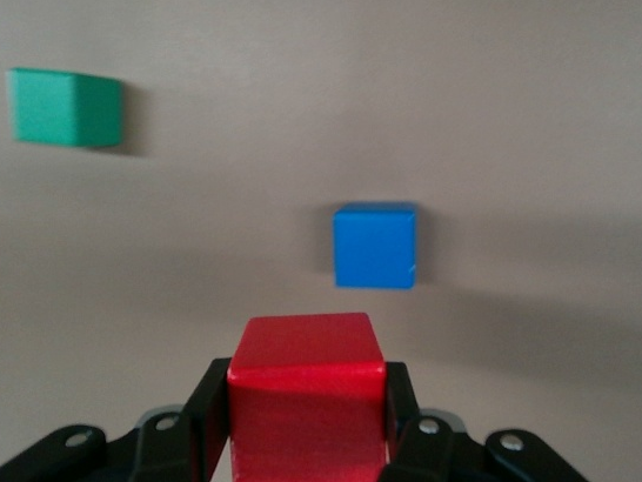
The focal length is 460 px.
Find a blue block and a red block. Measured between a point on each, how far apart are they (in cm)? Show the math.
Blue block: pixel (375, 245), depth ~ 27.9 cm
Red block: pixel (307, 408), depth ~ 13.7 cm
Offset across the image ~ 5.2 cm
Depth offset = 27.9 - 13.7 = 14.2 cm
Straight-line distance = sqrt(offset across the image**2 + depth offset**2) = sqrt(5.2**2 + 14.2**2) = 15.1 cm
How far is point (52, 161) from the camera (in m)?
0.36
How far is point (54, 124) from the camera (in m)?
0.31
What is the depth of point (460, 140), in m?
0.30
